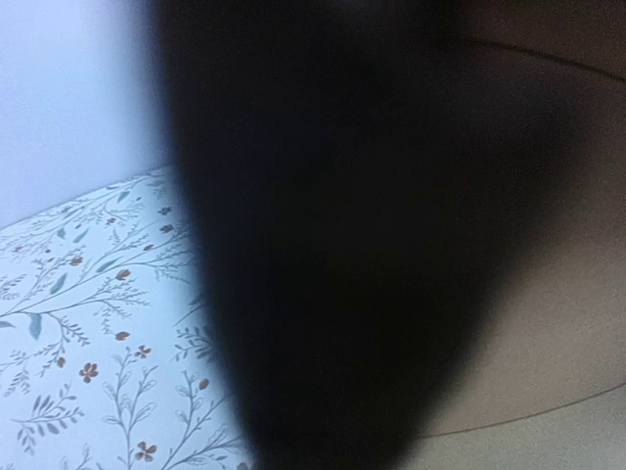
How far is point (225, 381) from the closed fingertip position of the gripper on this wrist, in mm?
118

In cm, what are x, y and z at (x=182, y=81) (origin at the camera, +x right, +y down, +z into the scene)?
(-18.4, -21.4, 42.7)

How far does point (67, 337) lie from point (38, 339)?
0.107ft

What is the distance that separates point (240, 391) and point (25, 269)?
0.970 ft

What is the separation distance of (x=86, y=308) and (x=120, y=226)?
0.126 m

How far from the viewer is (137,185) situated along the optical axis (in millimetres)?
422

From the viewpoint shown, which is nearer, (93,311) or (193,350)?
(193,350)

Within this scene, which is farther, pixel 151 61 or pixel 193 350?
pixel 151 61

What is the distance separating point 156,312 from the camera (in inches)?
9.33

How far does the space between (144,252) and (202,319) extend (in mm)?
117

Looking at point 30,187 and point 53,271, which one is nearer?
point 53,271

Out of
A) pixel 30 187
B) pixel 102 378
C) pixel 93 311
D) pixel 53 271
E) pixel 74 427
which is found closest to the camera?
pixel 74 427

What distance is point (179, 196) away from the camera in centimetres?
38.9

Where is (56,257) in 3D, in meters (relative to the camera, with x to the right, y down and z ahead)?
(-0.281, 0.030, 0.297)

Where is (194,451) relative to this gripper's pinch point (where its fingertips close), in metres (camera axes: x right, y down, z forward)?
(-0.065, 0.071, 0.058)

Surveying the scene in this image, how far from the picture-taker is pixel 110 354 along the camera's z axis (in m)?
0.202

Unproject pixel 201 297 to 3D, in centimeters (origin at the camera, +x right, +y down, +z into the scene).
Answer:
(-8.5, 5.3, 25.0)

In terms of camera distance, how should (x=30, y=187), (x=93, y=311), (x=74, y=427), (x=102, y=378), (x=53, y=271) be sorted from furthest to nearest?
(x=30, y=187)
(x=53, y=271)
(x=93, y=311)
(x=102, y=378)
(x=74, y=427)

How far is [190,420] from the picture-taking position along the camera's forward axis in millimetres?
166

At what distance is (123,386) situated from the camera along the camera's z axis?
182mm

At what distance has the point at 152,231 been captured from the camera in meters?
0.327

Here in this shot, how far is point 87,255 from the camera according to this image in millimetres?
298

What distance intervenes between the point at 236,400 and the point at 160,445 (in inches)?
2.12

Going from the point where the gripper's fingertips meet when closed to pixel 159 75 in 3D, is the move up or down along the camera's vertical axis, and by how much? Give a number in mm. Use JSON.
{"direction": "up", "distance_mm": 270}

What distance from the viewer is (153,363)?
0.198m

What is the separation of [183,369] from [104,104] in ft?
1.247
